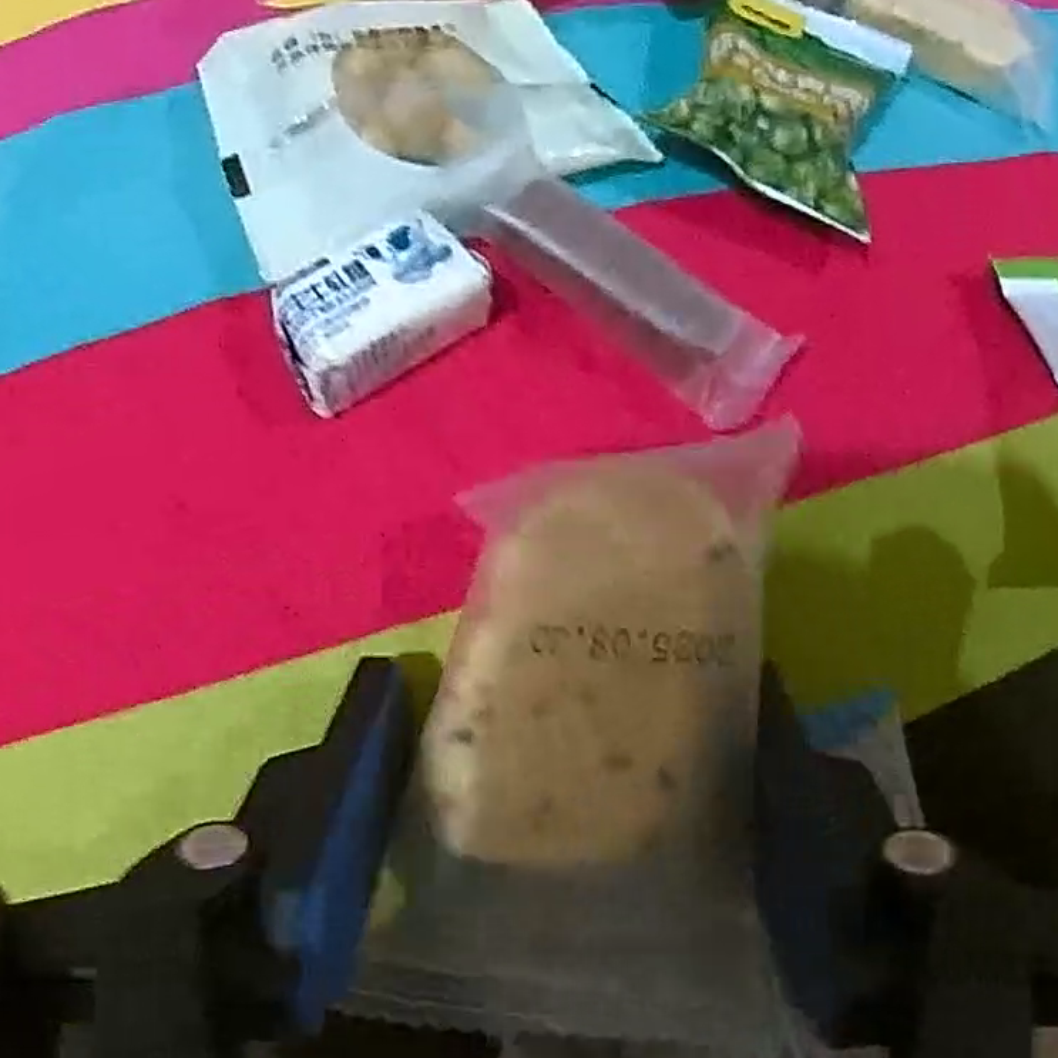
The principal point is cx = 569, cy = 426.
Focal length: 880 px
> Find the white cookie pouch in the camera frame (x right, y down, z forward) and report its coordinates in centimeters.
(-3.6, -6.5, 15.4)
